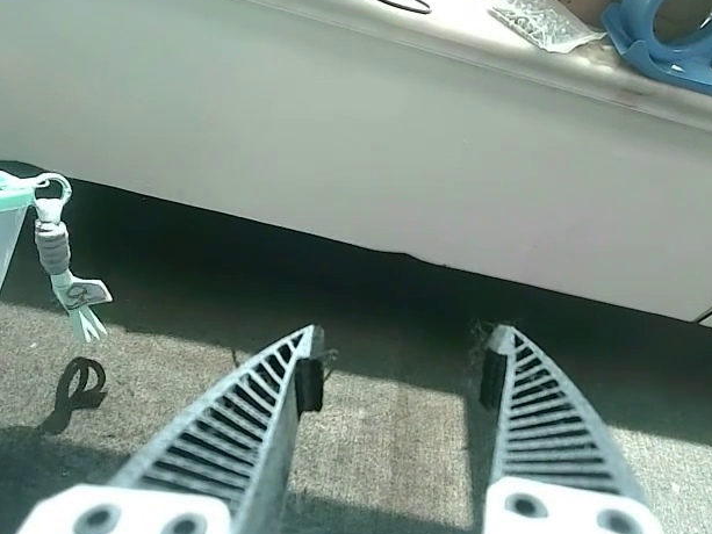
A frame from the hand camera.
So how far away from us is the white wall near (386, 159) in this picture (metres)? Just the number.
0.503

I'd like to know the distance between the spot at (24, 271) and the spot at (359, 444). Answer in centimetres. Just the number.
35.2

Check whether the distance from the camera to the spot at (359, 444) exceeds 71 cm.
nope

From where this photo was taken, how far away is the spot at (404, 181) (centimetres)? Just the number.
51.8

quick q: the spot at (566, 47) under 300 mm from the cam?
nope

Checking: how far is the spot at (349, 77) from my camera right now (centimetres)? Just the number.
44.9

